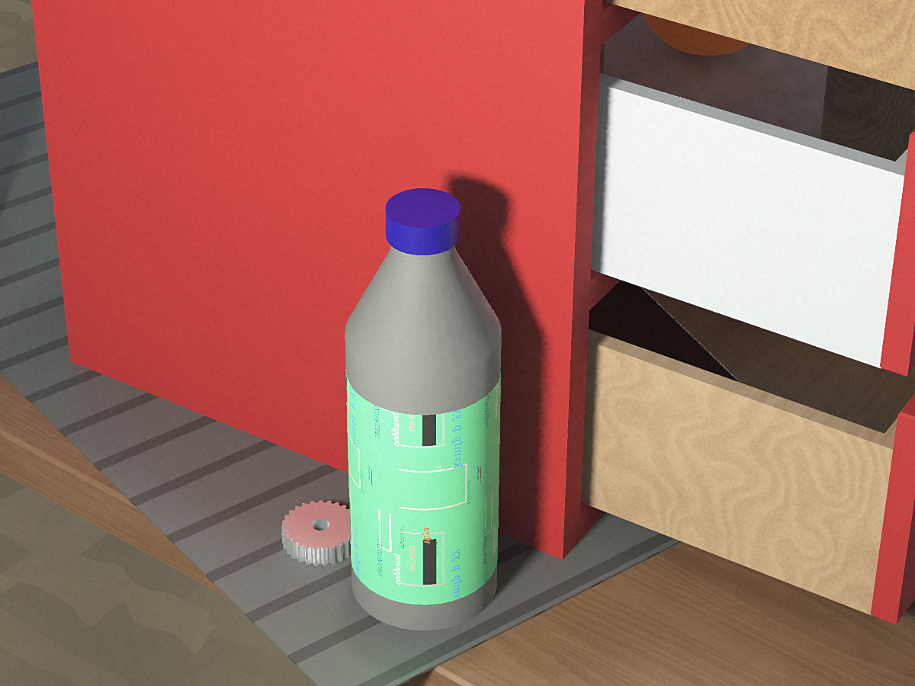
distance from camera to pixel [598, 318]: 120.3 centimeters
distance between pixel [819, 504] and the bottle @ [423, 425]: 17.5 centimeters
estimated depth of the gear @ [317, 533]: 109.2 centimeters
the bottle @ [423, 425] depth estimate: 98.9 centimeters
